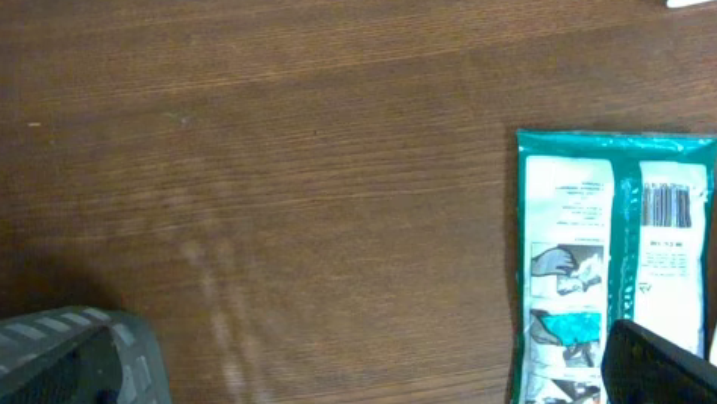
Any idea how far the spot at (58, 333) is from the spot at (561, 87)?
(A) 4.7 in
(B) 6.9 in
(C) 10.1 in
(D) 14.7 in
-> D
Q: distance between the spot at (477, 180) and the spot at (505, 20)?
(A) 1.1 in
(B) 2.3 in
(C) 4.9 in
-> C
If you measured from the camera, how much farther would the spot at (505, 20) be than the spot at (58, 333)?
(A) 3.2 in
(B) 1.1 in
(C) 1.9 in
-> A
